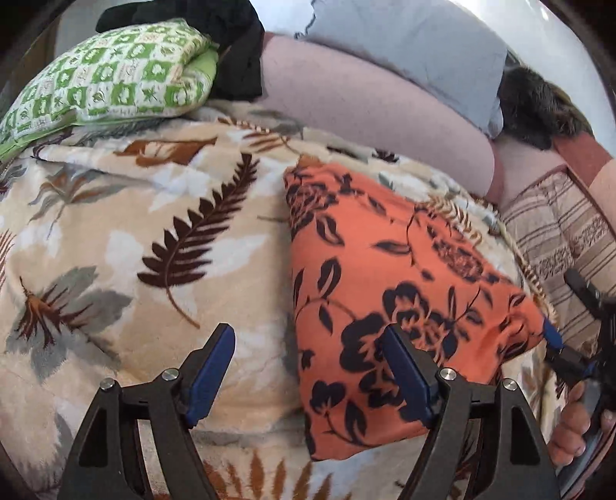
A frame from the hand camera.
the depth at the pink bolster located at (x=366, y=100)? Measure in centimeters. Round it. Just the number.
37

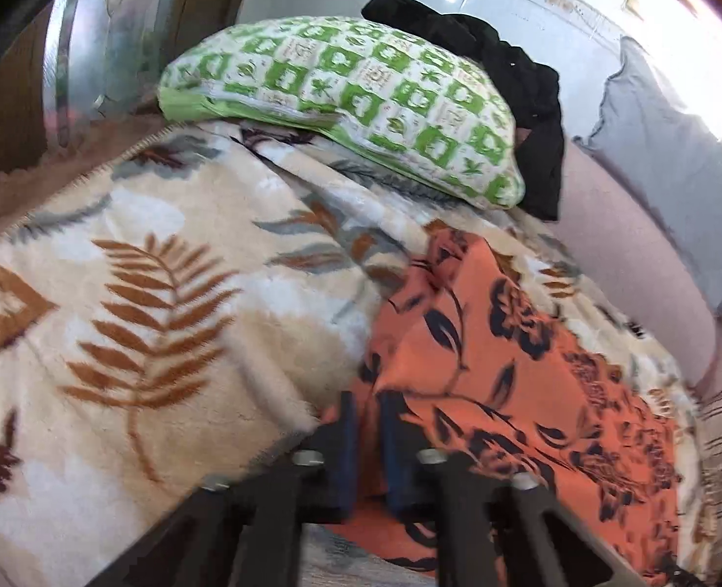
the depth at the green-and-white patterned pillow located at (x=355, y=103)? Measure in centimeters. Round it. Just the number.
28

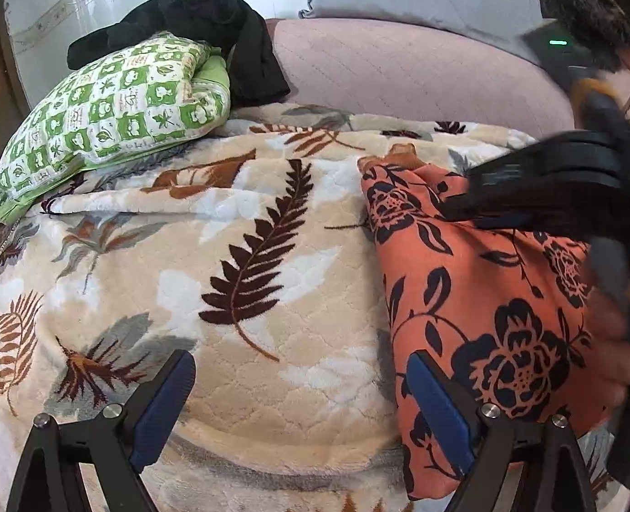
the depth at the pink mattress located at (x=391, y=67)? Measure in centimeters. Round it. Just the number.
37

